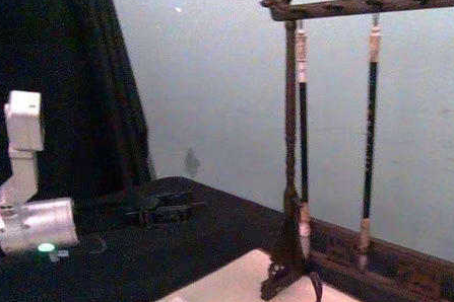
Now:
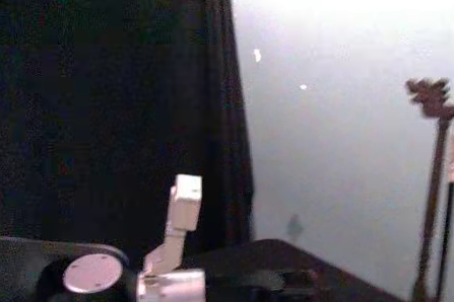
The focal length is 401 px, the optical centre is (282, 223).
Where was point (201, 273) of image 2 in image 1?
[67, 201]
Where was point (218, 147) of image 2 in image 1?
[100, 83]
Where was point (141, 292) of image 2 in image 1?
[0, 225]
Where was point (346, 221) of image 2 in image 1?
[237, 147]
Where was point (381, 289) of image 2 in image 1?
[274, 209]
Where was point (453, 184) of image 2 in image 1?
[303, 86]
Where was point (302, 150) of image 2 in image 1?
[186, 78]
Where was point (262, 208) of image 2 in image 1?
[157, 145]
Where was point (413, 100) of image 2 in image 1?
[263, 4]
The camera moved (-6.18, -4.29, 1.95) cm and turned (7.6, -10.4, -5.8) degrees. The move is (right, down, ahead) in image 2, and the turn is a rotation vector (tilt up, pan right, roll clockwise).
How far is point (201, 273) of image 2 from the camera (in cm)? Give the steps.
Same point in image 1: (67, 201)
Lens distortion: small
Without the rotation = (67, 201) rotated by (-7.6, 10.4, 5.8) degrees = (154, 237)
Shift in x = 154 − 201 = -47 px
Pixels from centre = 154 − 282 = -128 px
Depth = (focal length × move right − pixels from centre × move ahead) / shift = (401 × (-6.18) − (-128) × 1.95) / (-47) = (-2478.18 − (-249.6)) / (-47) = -2228.58 / (-47) = 47.4 cm
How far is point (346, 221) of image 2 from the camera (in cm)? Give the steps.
Same point in image 1: (237, 147)
Lens distortion: small
Without the rotation = (237, 147) rotated by (-7.6, 10.4, 5.8) degrees = (315, 201)
Shift in x = 315 − 346 = -31 px
Pixels from centre = 315 − 282 = 33 px
Depth = (focal length × move right − pixels from centre × move ahead) / shift = (401 × (-6.18) − 33 × 1.95) / (-31) = (-2478.18 − 64.35) / (-31) = -2542.53 / (-31) = 82.0 cm
